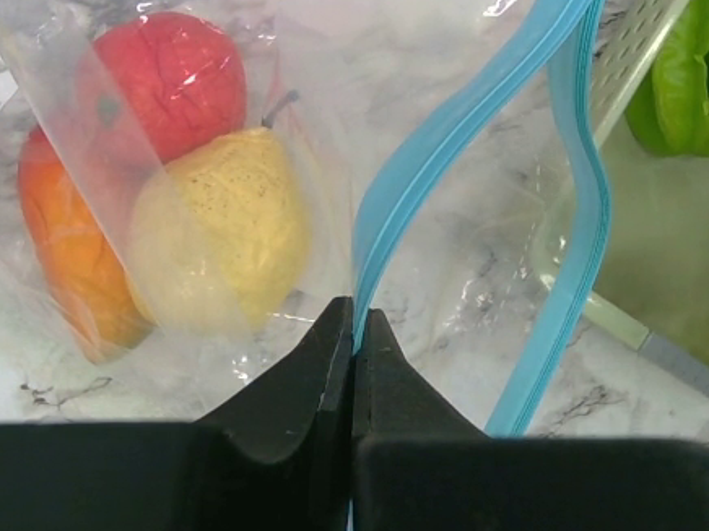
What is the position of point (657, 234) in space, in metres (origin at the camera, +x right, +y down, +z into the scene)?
(0.165, -0.017, 0.337)

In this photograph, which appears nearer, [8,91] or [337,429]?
[337,429]

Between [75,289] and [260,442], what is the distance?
21.5 cm

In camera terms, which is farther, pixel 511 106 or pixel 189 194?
pixel 511 106

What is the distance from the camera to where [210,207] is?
227 mm

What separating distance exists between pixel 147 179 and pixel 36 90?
9.6 centimetres

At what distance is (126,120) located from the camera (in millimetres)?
245

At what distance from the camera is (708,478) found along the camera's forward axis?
1.23 inches

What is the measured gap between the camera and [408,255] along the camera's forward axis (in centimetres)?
33.4

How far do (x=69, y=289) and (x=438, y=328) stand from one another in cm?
17.9

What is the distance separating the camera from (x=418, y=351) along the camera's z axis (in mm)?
340

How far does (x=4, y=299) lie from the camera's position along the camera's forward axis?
32.1cm

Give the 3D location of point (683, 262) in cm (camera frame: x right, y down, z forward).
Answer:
(18.1, -0.2, 34.0)

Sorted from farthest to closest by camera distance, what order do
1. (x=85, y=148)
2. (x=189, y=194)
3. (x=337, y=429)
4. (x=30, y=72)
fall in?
(x=30, y=72)
(x=85, y=148)
(x=189, y=194)
(x=337, y=429)

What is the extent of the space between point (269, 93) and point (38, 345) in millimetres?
171

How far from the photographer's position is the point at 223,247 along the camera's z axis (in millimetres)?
226

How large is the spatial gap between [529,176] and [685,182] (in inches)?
3.41

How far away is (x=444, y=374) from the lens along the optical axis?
343 mm

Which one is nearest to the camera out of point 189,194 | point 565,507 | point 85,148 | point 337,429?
point 565,507

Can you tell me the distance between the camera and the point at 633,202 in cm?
33.4

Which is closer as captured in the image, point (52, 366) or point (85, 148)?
point (85, 148)

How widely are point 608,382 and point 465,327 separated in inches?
3.50

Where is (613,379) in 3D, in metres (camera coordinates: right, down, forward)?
(0.145, 0.063, 0.351)
